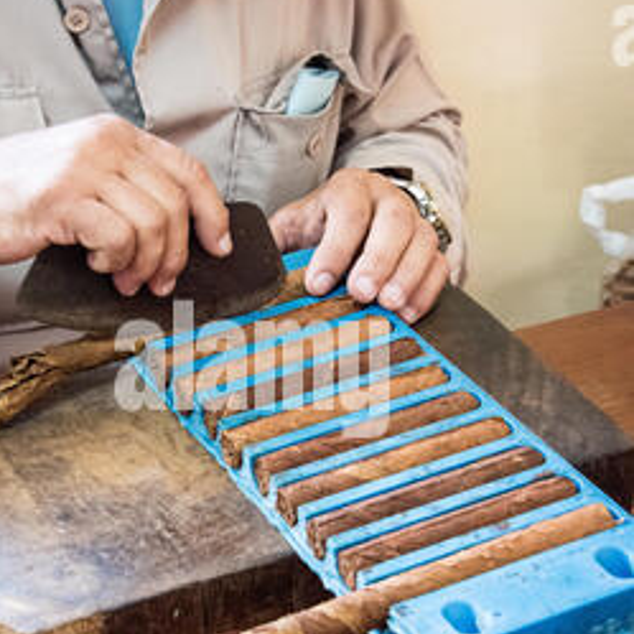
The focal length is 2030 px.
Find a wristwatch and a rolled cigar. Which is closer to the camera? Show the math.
Wristwatch: pixel (421, 202), depth ≈ 119.4 cm
Rolled cigar: pixel (373, 607), depth ≈ 87.6 cm
Comparison: 87.6 < 119.4
Closer to the camera: rolled cigar
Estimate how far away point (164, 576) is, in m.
0.936
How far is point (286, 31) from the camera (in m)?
1.223
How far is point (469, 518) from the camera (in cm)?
92.9
